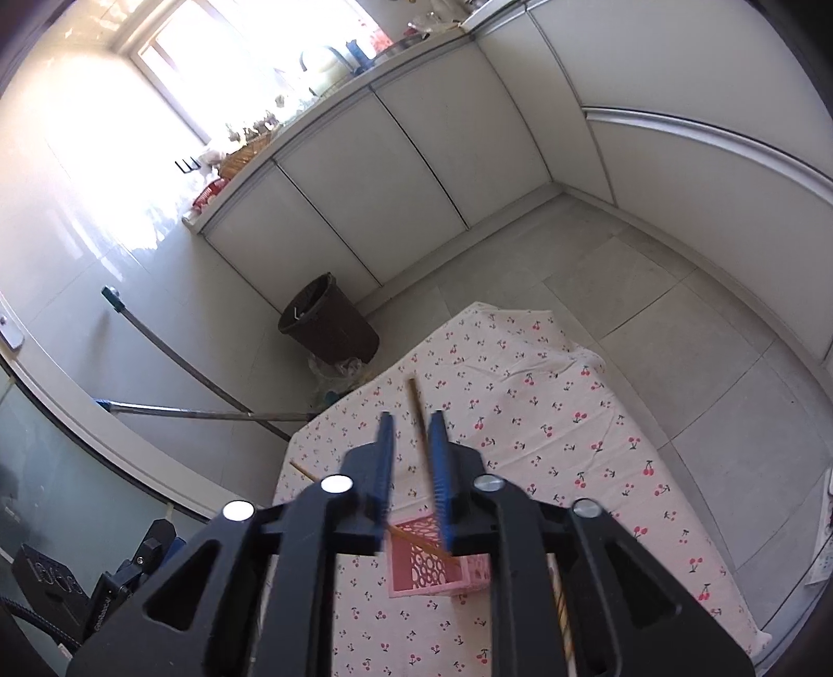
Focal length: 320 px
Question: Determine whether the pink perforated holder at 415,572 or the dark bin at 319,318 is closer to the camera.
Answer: The pink perforated holder.

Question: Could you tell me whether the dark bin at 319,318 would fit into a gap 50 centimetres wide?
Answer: Yes.

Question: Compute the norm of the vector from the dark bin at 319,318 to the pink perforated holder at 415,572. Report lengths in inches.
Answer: Approx. 33 inches.

